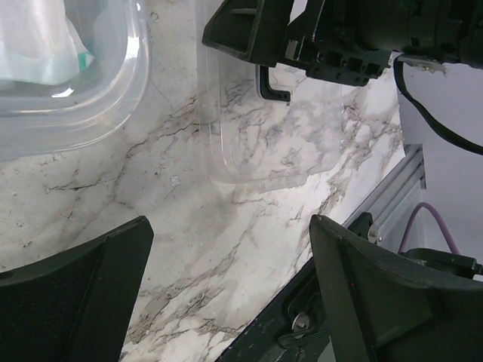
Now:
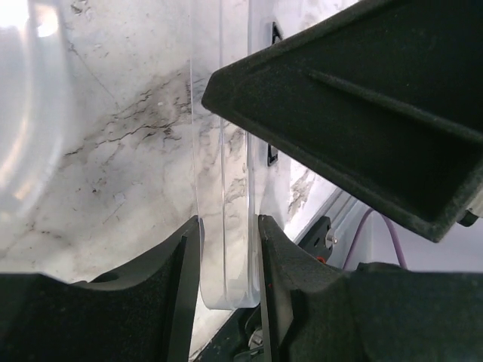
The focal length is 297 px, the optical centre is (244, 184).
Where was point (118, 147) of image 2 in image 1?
[173, 140]
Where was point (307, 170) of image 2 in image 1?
[344, 166]
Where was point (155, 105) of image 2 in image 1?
[200, 107]
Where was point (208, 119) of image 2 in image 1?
[246, 118]
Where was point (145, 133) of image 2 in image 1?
[193, 129]
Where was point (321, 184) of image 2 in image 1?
[360, 180]
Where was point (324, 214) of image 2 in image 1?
[365, 211]
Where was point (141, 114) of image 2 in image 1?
[190, 114]
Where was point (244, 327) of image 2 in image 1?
[286, 311]
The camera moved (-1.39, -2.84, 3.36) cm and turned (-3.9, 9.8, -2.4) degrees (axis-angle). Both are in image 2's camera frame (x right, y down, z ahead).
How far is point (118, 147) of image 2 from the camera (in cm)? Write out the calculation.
Same point in image 1: (173, 140)
Lens distortion: small
With the camera's turn undone = (173, 140) rotated by (3.9, -9.8, 2.4) degrees = (118, 112)
Parallax in y = 112 − 147 = -35 px
Pixels from centre = 112 − 184 = -72 px
Depth = (focal length × move down − pixels from centre × move ahead) ÷ parallax = (297 × (-2.84) − (-72) × 3.36) ÷ (-35) = (-843.48 − (-241.92)) ÷ (-35) = -601.56 ÷ (-35) = 17.2 cm
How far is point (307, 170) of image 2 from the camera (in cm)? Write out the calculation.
Same point in image 1: (344, 166)
Lens distortion: small
With the camera's turn undone = (344, 166) rotated by (3.9, -9.8, 2.4) degrees = (291, 150)
Parallax in y = 150 − 170 = -20 px
Pixels from centre = 150 − 184 = -34 px
Depth = (focal length × move down − pixels from centre × move ahead) ÷ parallax = (297 × (-2.84) − (-34) × 3.36) ÷ (-20) = (-843.48 − (-114.24)) ÷ (-20) = -729.24 ÷ (-20) = 36.5 cm
